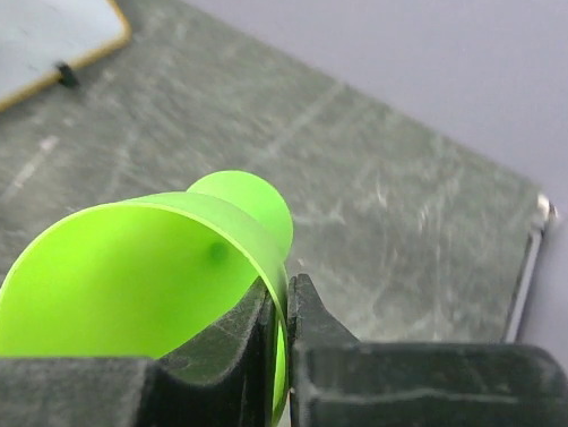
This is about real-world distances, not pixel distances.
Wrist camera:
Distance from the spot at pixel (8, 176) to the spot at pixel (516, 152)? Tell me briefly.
approx 642 millimeters
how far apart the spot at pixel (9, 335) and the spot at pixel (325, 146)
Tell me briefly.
500 millimeters or so.
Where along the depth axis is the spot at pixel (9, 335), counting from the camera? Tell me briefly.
Depth: 136 millimeters.
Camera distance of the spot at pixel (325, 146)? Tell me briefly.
600 millimeters from the camera.
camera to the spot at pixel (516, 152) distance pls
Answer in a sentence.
It's 596 millimeters away.
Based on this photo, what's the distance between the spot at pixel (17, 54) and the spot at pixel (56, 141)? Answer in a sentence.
They're about 105 millimeters apart.
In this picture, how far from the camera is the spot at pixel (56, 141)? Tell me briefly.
550 millimeters.
